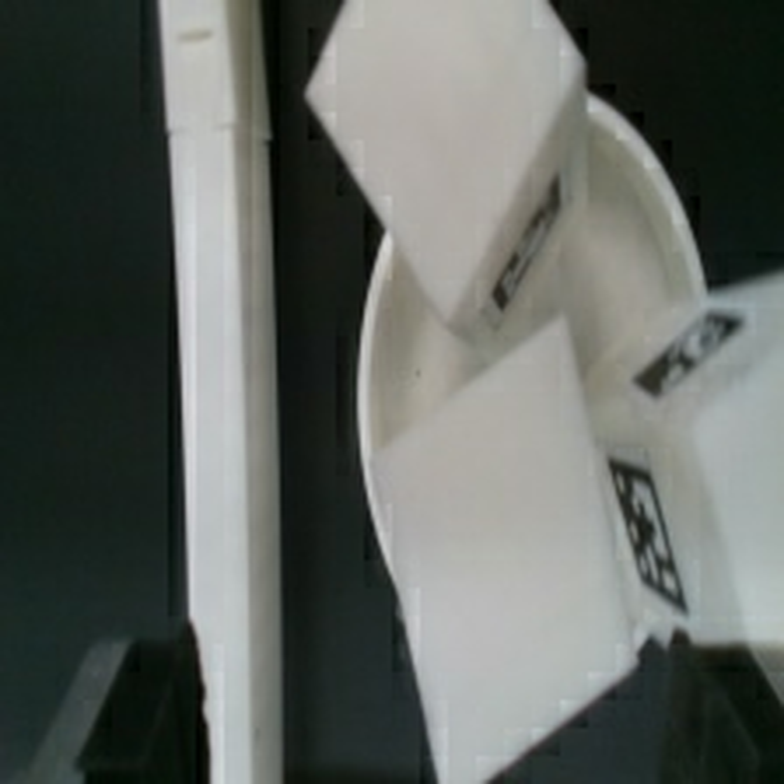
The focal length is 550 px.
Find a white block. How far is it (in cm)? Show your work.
Position in the image: (505, 568)
Edges: (396, 581), (611, 531)
Apparent size = √((611 − 396)² + (581 − 531)²) = 221 px
Physical size ≈ 3.6 cm
Depth = focal length × physical size ÷ apparent size = 550 × 3.6 ÷ 221 = 9.0 cm
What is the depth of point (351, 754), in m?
0.212
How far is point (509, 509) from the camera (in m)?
0.092
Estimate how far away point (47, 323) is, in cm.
21.5
